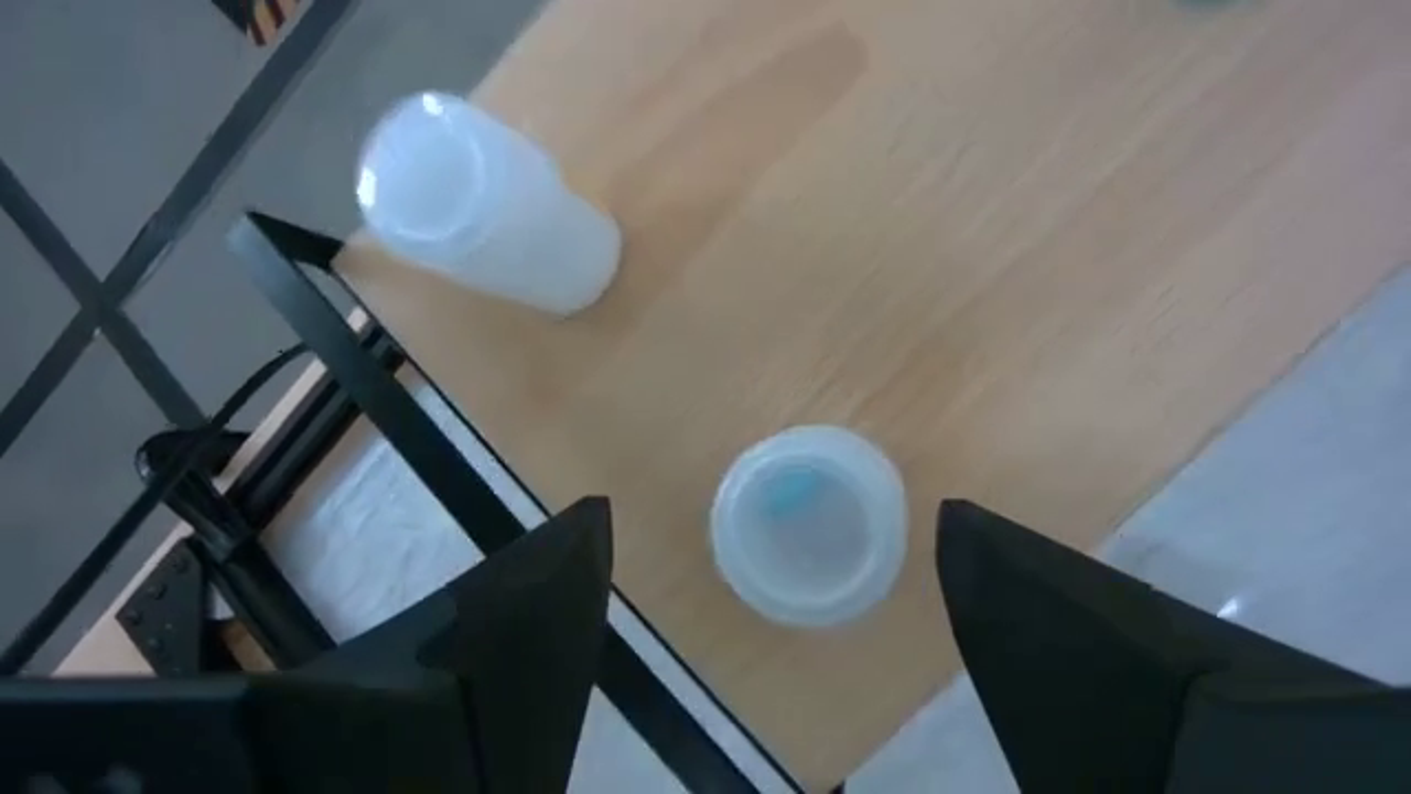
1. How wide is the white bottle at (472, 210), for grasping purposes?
About 1.2 inches.
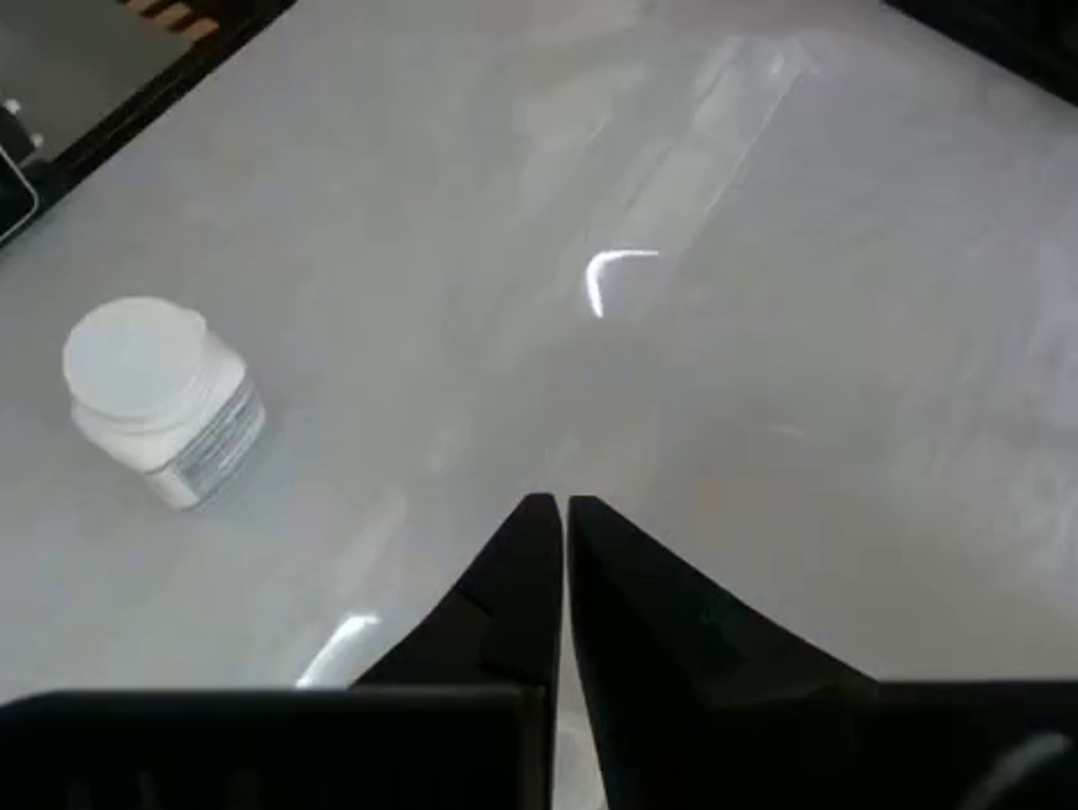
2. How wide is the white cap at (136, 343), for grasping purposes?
About 1.4 inches.
